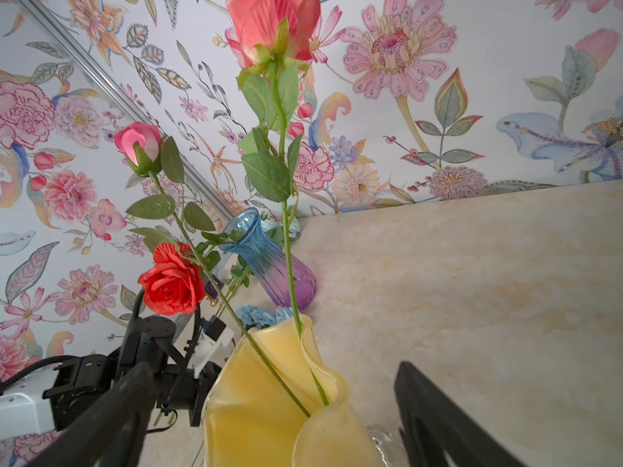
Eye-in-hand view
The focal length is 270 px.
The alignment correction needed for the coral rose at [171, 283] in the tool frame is 12.5 centimeters left and 11.0 centimeters down.
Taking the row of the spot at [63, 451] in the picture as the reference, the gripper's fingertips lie above it.
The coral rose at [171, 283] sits 25.9 centimeters from the gripper's fingertips.
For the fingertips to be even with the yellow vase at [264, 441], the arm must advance 8.7 centimeters.
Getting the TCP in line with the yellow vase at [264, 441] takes 1.0 centimeters left and 20.4 centimeters down.
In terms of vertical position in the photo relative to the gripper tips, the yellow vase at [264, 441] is further down.
